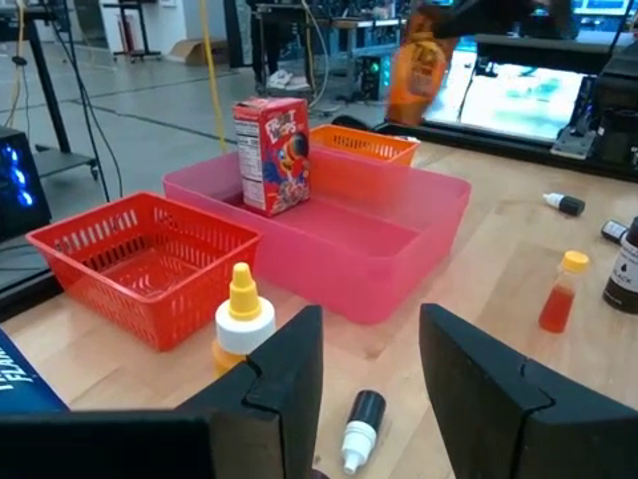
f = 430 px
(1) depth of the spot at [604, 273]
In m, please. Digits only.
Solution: 0.400
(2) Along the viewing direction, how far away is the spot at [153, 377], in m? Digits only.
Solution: 0.286
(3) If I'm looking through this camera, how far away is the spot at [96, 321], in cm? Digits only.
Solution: 33.5
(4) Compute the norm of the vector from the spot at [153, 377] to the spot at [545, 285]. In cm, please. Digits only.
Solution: 33.3
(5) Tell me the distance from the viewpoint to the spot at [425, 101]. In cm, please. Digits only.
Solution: 48.0
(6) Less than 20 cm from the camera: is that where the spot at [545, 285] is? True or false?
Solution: False.
